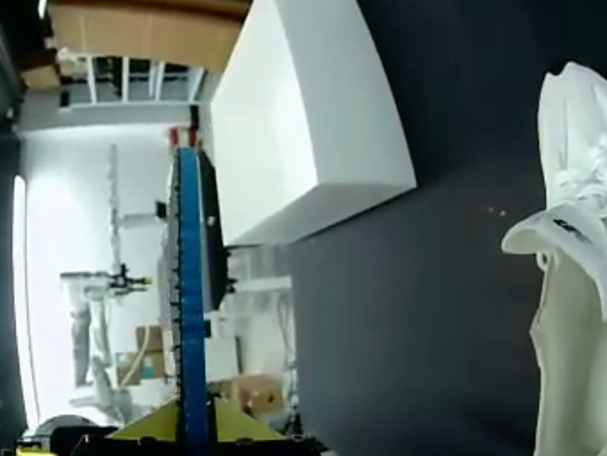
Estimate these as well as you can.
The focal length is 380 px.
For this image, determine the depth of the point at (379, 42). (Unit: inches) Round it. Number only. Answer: 19
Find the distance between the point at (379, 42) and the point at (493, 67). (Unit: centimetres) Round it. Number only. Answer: 20
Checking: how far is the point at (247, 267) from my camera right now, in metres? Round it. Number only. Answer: 2.51
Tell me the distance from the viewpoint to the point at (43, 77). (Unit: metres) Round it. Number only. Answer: 3.60
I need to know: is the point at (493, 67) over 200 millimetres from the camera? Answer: yes
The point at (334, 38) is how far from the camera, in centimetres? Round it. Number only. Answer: 44
